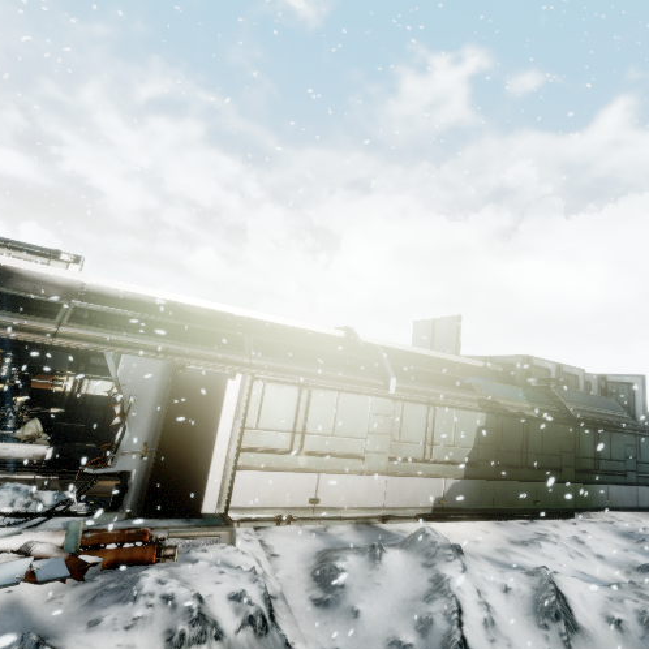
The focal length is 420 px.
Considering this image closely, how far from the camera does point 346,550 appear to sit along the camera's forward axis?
7.79 m

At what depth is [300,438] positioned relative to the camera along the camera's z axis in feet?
30.4

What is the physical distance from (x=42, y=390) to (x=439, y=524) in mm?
13045

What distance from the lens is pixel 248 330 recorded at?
11331 millimetres

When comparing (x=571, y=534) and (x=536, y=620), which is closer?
(x=536, y=620)

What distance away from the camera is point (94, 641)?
4.67m

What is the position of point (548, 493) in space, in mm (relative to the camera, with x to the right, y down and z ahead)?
(6768, 5083, 12458)

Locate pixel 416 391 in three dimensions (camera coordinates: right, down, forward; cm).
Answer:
(252, 181, 1123)

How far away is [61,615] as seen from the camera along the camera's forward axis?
527cm

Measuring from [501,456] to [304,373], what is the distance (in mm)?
6336

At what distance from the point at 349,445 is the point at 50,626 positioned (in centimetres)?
592

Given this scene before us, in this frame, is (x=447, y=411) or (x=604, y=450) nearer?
(x=447, y=411)

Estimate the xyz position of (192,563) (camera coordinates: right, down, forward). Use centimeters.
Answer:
(-183, 338, 637)

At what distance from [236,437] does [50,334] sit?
388cm

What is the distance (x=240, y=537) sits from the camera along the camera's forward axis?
816 centimetres

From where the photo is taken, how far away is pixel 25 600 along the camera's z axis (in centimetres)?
565

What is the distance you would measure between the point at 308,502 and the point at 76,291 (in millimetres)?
6991

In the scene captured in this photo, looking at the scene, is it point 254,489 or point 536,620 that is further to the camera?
point 254,489

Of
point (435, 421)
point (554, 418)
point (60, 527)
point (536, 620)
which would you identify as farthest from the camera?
point (554, 418)

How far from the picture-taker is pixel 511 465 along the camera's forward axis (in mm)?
11908

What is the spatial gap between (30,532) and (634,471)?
17.3 meters

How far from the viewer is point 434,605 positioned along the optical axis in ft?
20.8

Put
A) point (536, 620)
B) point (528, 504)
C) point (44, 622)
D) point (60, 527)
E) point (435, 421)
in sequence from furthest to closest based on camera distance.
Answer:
point (528, 504), point (435, 421), point (60, 527), point (536, 620), point (44, 622)
